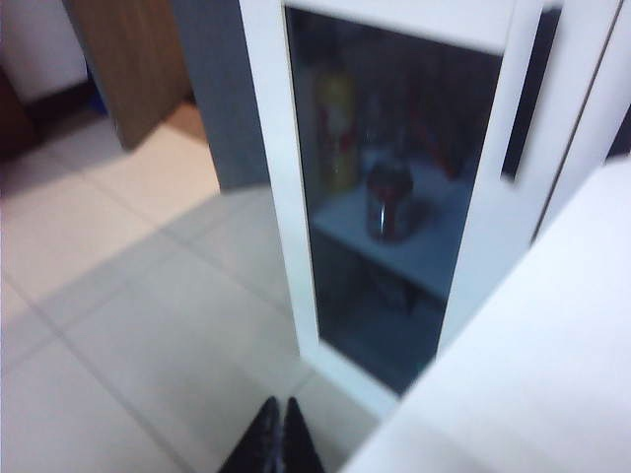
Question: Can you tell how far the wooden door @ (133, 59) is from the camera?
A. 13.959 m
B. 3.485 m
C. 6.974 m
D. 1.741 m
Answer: D

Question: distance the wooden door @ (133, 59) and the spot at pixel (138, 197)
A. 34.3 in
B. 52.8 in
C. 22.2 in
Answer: C

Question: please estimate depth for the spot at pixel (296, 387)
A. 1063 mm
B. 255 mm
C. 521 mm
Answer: A

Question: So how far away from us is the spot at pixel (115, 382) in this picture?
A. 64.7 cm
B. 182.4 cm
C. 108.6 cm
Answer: C

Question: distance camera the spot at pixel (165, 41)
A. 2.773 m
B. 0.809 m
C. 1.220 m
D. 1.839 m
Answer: D

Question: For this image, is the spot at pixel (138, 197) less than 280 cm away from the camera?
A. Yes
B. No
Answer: A

